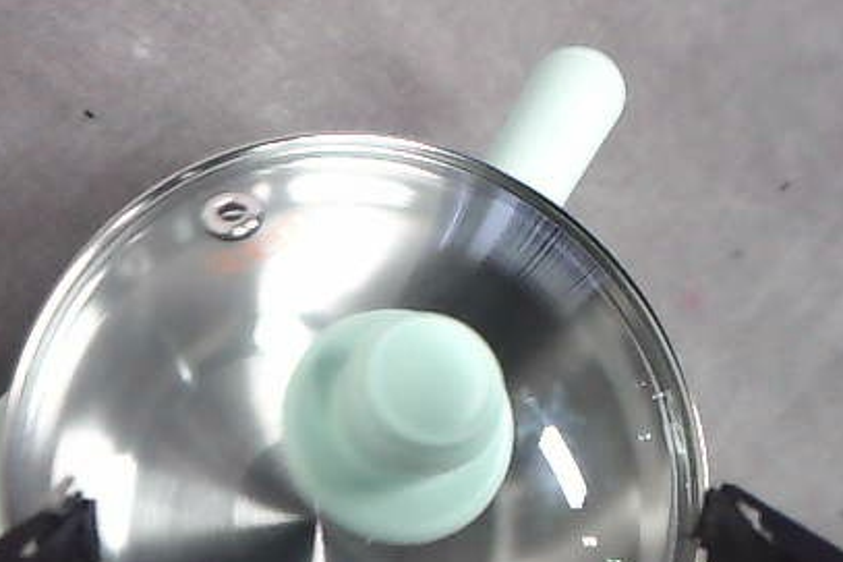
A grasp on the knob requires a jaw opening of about 50mm.
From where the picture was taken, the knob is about 171mm away.
